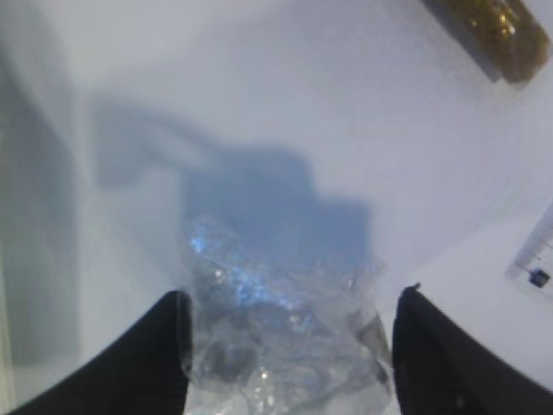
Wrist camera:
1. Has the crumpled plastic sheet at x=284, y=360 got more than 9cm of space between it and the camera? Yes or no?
Yes.
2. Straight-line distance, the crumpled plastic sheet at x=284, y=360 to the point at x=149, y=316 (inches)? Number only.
1.5
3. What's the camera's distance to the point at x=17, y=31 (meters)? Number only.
0.111
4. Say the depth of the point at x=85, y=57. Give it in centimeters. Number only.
11.5
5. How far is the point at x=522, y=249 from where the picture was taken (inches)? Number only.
5.8
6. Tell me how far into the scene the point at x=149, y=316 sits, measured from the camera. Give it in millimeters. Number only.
103
